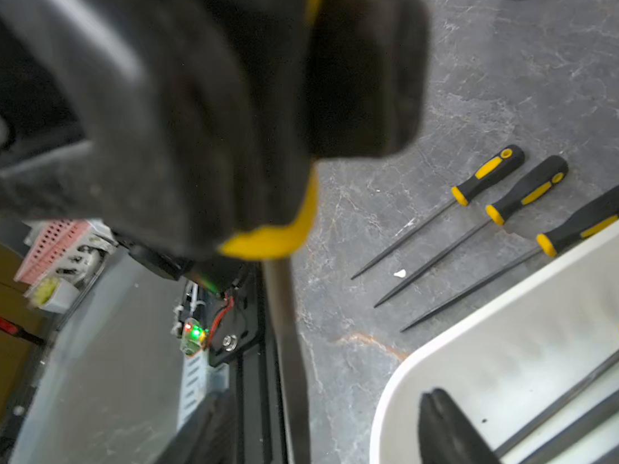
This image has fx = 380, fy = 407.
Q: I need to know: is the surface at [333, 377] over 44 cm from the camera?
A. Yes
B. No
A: B.
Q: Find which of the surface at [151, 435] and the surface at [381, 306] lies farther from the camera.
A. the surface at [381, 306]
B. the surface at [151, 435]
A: B.
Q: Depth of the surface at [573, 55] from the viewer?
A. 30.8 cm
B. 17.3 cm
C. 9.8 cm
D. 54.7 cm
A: A.
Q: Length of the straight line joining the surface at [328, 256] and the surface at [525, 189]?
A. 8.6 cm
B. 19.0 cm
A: B.
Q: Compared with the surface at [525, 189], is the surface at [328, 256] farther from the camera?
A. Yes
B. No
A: A.
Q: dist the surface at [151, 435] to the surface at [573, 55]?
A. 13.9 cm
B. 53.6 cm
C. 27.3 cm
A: B.
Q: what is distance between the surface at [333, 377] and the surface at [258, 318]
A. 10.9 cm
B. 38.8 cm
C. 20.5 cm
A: A.
